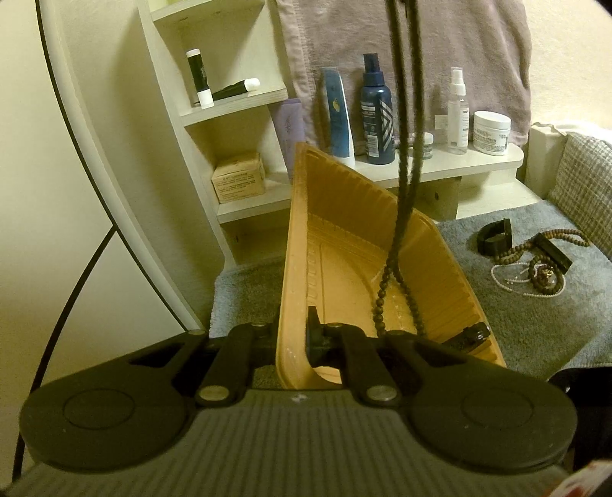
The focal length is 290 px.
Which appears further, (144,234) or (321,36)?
(144,234)

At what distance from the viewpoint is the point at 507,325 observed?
9.51 inches

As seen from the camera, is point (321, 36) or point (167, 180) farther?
point (167, 180)

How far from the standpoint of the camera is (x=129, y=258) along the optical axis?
399 mm

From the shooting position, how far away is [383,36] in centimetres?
29.0

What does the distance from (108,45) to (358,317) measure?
18.36 inches

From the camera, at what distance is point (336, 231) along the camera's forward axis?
321mm

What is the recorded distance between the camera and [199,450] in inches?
1.59

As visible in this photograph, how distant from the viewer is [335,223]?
1.080ft

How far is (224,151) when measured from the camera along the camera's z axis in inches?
15.07

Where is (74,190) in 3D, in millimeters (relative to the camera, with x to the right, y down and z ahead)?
(-296, -70, 285)

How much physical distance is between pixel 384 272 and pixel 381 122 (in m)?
0.19

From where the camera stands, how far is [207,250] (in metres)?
0.51

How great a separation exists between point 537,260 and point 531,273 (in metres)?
0.03

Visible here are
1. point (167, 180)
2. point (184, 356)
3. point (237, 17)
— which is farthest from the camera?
point (167, 180)

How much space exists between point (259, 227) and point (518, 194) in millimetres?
493

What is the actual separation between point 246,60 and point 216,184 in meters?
0.17

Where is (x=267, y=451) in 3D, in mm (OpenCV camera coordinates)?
(-6, 38, 42)

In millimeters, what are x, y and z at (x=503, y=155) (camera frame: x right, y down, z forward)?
(315, -136, 341)

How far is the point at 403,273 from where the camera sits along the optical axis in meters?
0.34

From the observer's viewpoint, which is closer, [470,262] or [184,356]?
[184,356]

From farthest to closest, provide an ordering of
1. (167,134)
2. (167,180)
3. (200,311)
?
(200,311) > (167,180) > (167,134)

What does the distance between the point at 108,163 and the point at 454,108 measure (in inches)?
19.76
